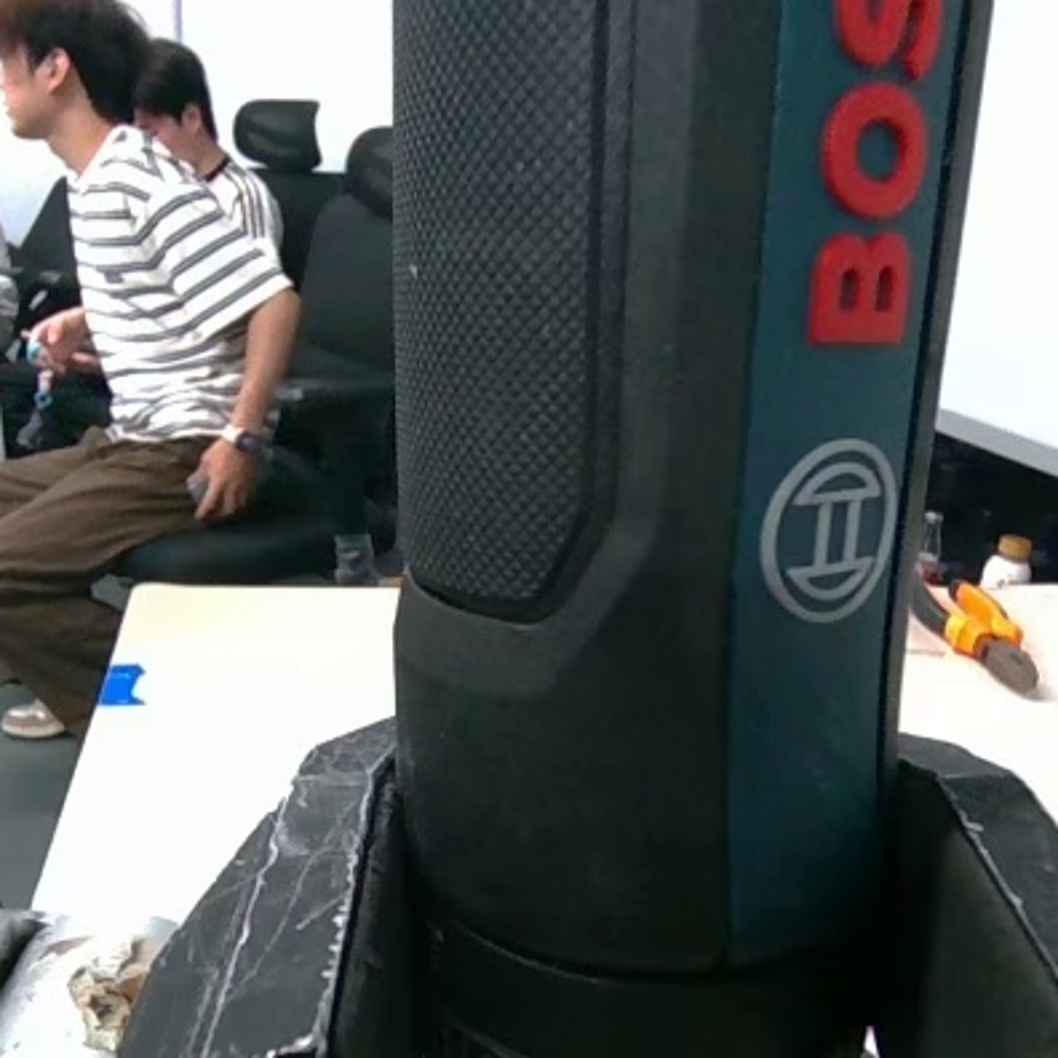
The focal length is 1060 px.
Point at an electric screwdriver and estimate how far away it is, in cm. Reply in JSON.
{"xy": [677, 212], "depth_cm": 5.6}
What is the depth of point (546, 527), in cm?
6.2
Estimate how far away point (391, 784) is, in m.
0.080
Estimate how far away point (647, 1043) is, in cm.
7.2
